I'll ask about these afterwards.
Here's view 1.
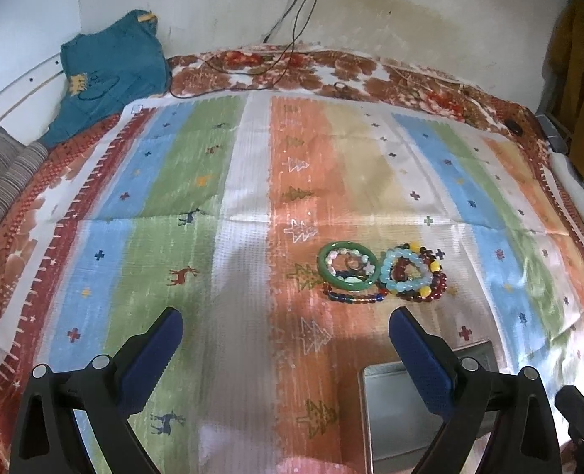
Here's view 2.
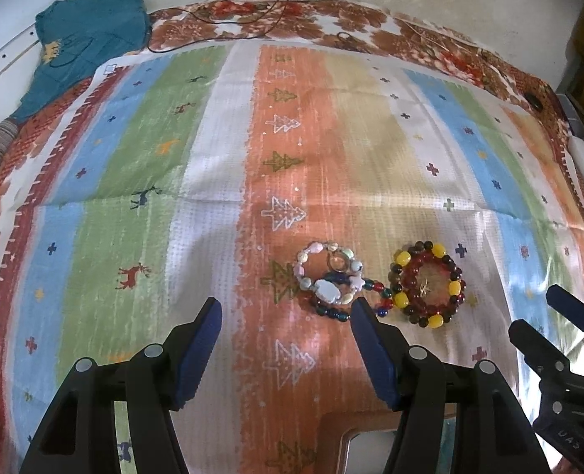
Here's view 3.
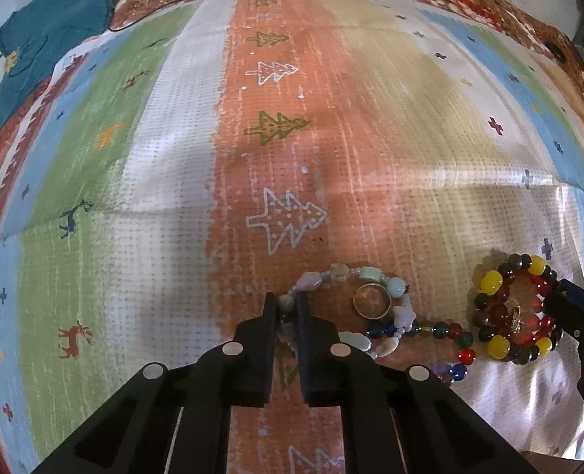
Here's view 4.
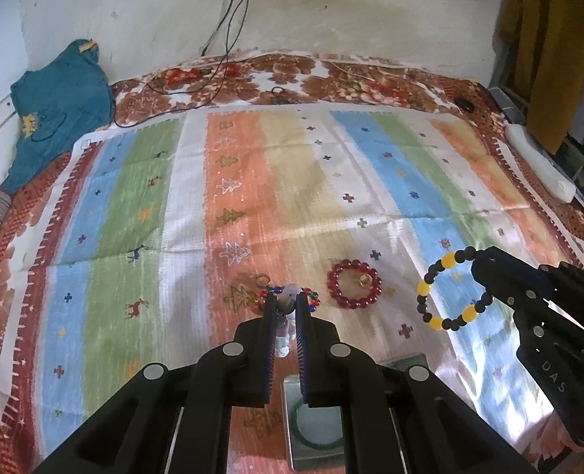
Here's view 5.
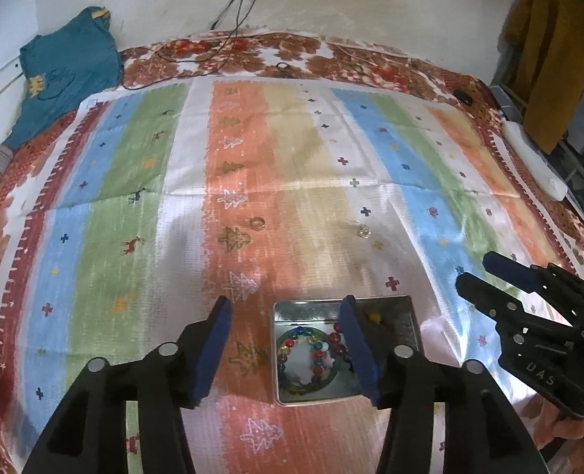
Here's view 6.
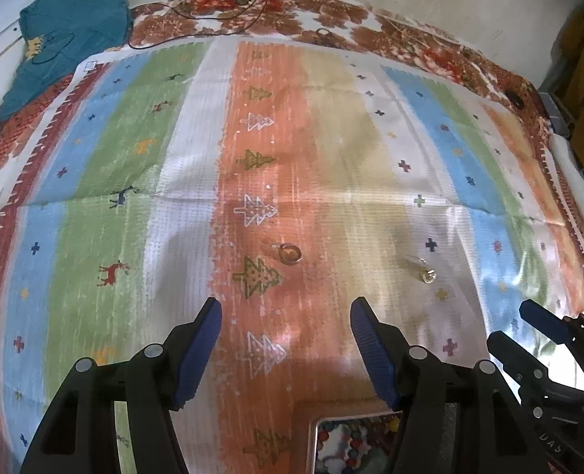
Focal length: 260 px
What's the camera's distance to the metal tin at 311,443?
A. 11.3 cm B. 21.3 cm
A
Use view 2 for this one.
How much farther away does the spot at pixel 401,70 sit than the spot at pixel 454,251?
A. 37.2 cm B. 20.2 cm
B
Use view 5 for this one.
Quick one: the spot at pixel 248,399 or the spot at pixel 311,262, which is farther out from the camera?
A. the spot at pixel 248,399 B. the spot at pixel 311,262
B
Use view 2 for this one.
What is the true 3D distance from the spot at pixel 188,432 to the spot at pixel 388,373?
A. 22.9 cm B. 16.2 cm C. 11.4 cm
B
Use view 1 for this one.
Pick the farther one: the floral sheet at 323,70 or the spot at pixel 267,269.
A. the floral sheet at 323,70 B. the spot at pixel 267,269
A
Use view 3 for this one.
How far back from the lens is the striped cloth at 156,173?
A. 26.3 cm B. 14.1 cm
B
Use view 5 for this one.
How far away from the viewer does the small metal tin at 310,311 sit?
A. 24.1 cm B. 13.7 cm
A
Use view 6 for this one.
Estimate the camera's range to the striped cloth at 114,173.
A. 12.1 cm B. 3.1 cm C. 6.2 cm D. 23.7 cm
D
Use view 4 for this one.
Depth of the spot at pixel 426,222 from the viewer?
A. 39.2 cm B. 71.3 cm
A
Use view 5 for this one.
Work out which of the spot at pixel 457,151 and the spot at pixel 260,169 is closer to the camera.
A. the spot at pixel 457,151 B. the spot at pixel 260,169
B
